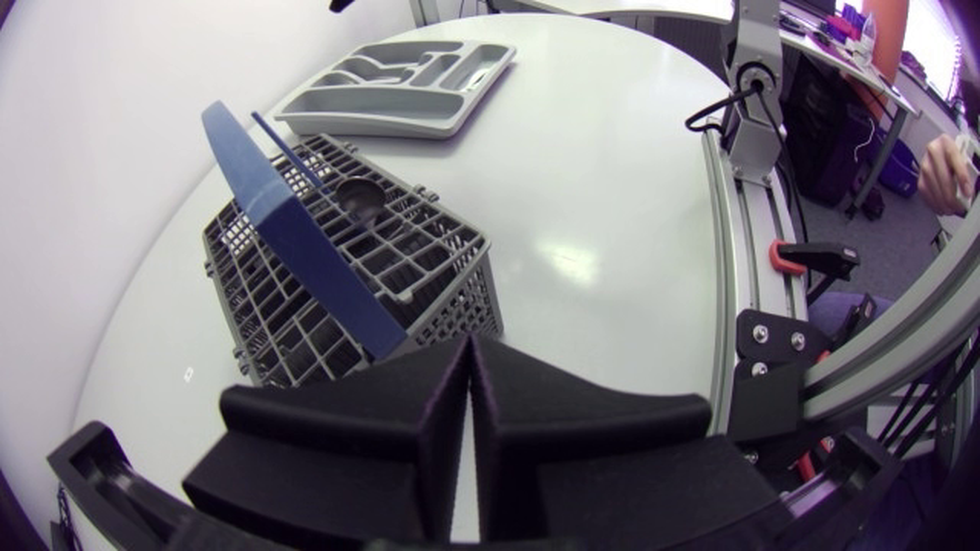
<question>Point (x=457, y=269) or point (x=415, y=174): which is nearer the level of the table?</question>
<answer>point (x=415, y=174)</answer>
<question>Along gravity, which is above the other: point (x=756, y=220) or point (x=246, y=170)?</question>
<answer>point (x=246, y=170)</answer>
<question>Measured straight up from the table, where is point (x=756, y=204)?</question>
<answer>4.0 centimeters</answer>
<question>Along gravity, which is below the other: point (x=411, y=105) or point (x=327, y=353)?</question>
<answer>point (x=411, y=105)</answer>
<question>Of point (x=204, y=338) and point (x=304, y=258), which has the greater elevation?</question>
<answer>point (x=304, y=258)</answer>
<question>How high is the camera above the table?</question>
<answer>26.1 centimeters</answer>
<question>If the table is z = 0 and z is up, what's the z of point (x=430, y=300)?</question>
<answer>12.0 centimeters</answer>
